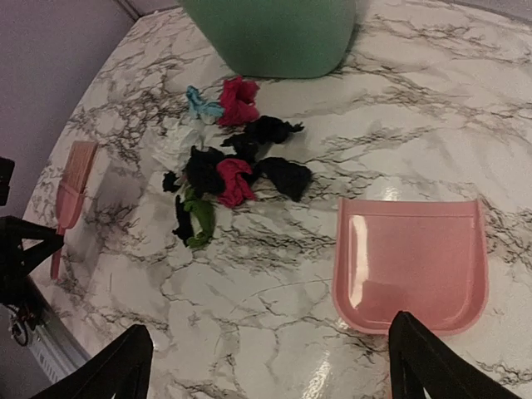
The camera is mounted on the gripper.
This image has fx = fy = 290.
right or left: the pink dustpan position relative to gripper in the photo?
right

Are my jaws positioned on the left of the scraps? (Y/N)
N

Compared with the scraps, is the pink dustpan down or up in the picture?
down

